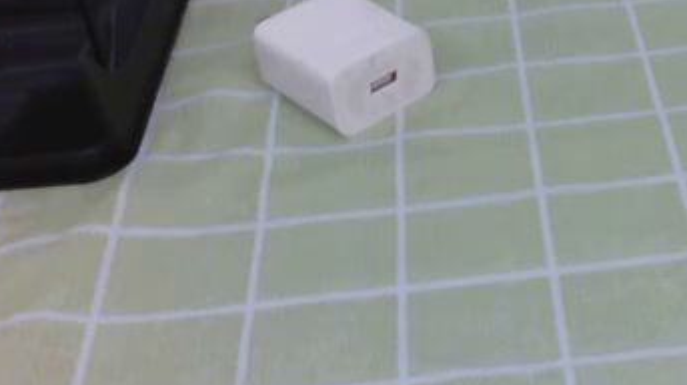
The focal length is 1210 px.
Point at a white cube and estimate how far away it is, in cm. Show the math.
Location: (341, 57)
Edges: (281, 14), (411, 101)
Span in pixels = √((411 - 281)² + (101 - 14)²) = 156 px
Actual span ≈ 5.8 cm
Depth = focal length × actual span / span in pixels = 1210 × 5.8 / 156 = 45.0 cm
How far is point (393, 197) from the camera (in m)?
0.411
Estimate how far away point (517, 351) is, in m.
0.355
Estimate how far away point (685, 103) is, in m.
0.441
